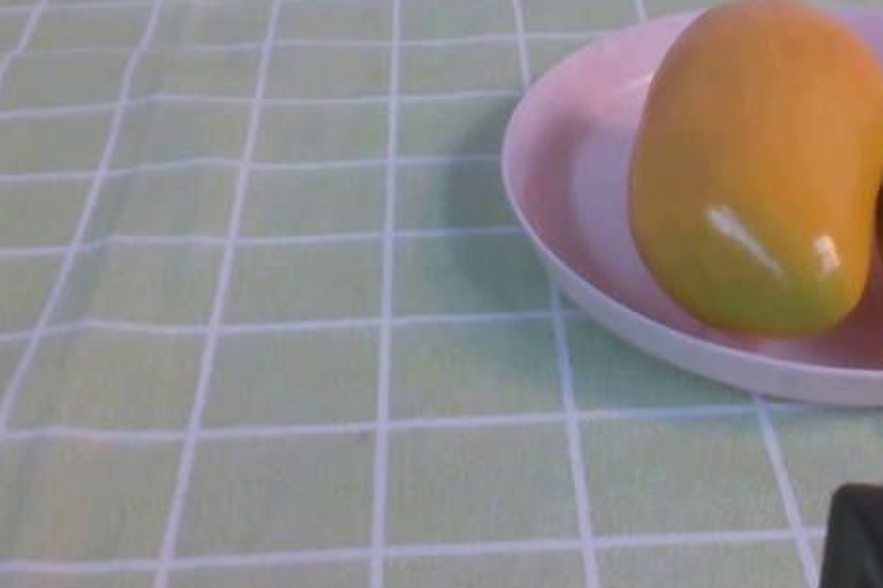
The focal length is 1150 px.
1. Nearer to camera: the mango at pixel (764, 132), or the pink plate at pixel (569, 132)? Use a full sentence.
The mango at pixel (764, 132) and the pink plate at pixel (569, 132) differ in depth, and the closer of them is the mango.
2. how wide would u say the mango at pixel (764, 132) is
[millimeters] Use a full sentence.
For the mango at pixel (764, 132), the width is 64 millimeters.
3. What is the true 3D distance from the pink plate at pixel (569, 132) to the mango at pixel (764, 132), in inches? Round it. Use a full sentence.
The distance of the pink plate at pixel (569, 132) from the mango at pixel (764, 132) is about 4 inches.
